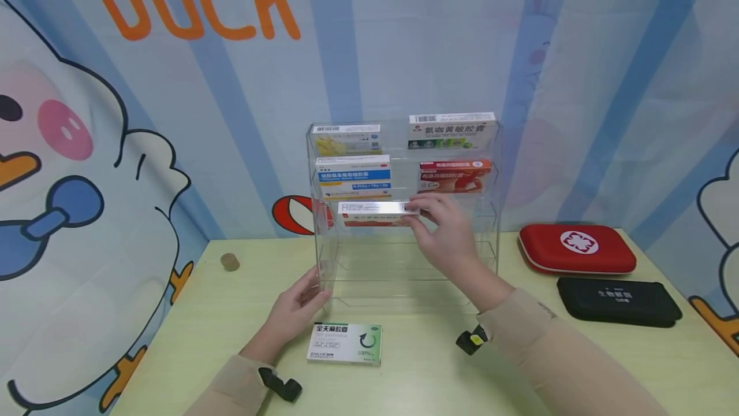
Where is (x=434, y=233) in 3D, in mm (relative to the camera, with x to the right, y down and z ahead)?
(92, 40, 427)

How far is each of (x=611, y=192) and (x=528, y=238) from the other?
0.200 m

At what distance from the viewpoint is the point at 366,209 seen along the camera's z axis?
18.53 inches

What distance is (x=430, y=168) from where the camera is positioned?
477 millimetres

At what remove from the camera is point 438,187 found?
0.516 m

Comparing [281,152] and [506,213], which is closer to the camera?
[281,152]

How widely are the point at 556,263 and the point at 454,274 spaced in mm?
328

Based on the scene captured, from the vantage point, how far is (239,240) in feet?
2.416

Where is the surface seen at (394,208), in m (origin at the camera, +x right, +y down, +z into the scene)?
(0.037, 0.000, 0.467)

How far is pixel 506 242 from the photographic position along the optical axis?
2.219ft

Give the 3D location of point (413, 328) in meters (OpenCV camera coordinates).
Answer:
(0.078, 0.241, 0.541)

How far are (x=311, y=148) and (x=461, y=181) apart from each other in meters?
0.254

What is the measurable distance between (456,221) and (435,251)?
0.184 ft

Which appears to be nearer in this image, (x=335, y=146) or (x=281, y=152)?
(x=335, y=146)

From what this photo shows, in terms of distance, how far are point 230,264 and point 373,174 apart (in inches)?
16.00

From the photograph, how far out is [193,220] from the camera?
678 mm

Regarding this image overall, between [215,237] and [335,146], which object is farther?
[215,237]

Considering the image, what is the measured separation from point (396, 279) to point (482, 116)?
38.2cm

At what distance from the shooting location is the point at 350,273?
2.124 feet

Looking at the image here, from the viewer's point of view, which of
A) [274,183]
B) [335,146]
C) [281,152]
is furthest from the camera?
[274,183]

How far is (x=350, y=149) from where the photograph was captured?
51.7cm

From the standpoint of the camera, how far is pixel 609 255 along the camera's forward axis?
602mm

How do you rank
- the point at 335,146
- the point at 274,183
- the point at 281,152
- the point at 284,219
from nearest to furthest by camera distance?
the point at 335,146 → the point at 281,152 → the point at 274,183 → the point at 284,219
